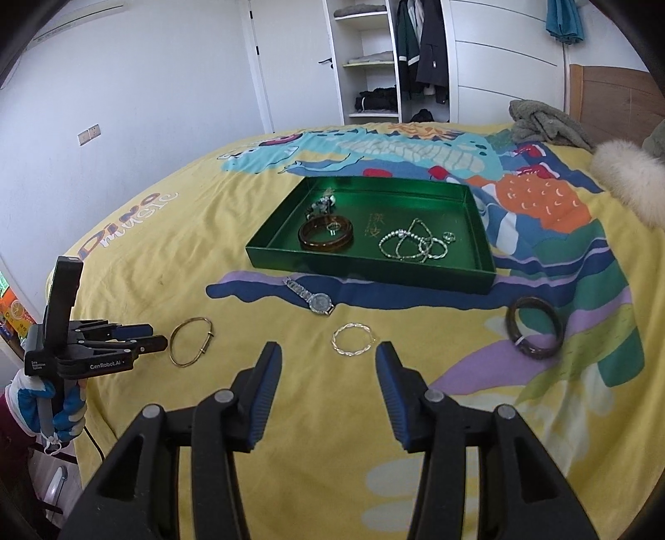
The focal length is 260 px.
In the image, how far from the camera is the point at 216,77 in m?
1.588

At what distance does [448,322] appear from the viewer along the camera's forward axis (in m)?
0.229

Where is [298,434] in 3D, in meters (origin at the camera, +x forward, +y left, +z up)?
(0.175, 0.025, -0.123)

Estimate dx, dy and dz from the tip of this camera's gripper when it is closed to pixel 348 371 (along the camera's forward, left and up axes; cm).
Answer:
(8.3, -1.6, -4.4)

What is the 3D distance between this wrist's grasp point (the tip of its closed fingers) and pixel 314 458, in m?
0.103

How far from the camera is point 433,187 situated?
0.391m

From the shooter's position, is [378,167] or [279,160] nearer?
[378,167]

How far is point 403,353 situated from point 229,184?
571 mm

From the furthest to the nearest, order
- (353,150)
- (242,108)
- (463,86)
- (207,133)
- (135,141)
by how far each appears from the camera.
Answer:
(242,108)
(207,133)
(135,141)
(463,86)
(353,150)

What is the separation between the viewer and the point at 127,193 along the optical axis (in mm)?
1332

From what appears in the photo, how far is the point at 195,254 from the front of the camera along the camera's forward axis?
15.19 inches

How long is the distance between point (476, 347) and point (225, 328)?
0.262 m

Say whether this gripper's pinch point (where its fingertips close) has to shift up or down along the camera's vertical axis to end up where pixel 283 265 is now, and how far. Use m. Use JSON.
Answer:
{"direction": "up", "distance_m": 0.055}

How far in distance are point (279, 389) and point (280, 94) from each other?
104.54 inches

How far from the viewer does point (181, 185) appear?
716 mm

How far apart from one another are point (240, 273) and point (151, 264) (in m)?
0.215

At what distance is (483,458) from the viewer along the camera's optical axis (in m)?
0.054

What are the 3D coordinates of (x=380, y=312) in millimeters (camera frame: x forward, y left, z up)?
(255, -52, -33)

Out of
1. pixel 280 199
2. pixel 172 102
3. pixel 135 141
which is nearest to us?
pixel 280 199

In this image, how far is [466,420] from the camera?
65 millimetres

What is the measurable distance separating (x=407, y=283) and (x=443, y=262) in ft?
0.203

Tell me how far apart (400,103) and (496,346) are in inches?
64.53

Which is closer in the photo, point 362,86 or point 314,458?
point 314,458

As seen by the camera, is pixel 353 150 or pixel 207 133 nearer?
pixel 353 150

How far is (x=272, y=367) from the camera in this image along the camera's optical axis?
99 mm

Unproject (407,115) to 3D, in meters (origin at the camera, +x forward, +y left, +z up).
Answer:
(1.410, -0.528, 1.112)

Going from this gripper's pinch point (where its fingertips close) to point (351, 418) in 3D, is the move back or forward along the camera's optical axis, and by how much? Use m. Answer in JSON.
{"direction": "forward", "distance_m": 0.050}
